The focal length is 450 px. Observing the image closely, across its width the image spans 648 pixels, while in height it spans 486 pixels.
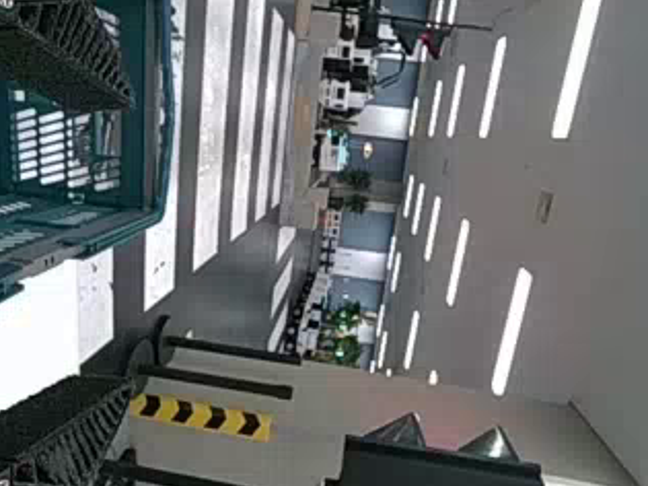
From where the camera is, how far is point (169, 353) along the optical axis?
2.887 metres

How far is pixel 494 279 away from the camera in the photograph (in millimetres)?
4924

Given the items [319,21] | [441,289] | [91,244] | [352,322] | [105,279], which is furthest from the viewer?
[352,322]

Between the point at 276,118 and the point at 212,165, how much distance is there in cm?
233.8

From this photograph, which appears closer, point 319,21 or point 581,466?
point 581,466

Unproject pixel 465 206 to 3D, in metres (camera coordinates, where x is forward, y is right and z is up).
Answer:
(6.569, 2.047, 0.522)

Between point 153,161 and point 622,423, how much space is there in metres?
2.971

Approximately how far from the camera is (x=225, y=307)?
13.926 ft

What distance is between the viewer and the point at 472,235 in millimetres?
6022

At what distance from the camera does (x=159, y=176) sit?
39.6cm

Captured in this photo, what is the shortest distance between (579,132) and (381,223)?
11.569 m

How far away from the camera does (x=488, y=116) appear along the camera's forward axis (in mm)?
5996

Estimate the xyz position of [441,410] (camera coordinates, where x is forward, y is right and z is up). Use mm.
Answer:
(2778, 718, -1035)

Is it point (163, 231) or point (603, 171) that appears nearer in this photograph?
point (163, 231)

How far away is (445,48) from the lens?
33.523 ft

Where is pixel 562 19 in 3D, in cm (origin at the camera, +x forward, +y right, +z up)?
(412.5, 216.1, 203.1)

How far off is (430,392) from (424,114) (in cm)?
1018.9

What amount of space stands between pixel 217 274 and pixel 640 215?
3.021 meters

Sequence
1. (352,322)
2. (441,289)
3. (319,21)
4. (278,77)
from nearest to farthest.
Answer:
(278,77), (319,21), (441,289), (352,322)

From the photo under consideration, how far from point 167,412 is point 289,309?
724.4cm

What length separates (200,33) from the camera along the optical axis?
8.864 feet

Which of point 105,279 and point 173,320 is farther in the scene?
point 173,320

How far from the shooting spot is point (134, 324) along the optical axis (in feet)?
7.775
